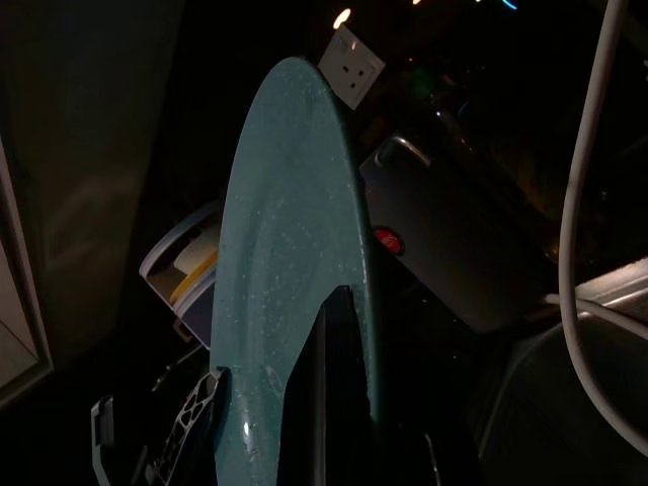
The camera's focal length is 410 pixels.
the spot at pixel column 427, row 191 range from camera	423 millimeters
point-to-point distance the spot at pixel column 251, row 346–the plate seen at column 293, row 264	60 millimeters
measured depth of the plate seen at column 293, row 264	167 millimeters
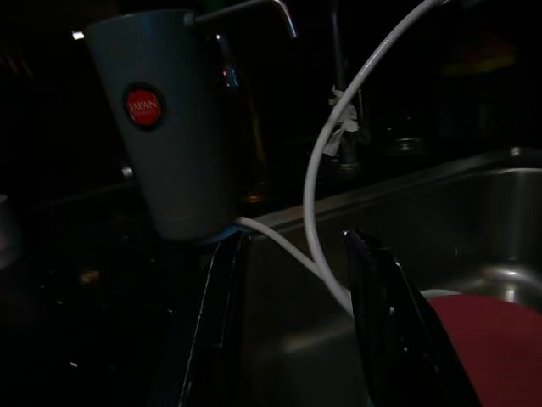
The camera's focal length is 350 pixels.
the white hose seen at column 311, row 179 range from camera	360 millimeters
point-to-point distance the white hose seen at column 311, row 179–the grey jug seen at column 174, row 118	153 millimeters
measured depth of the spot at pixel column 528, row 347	337 millimeters
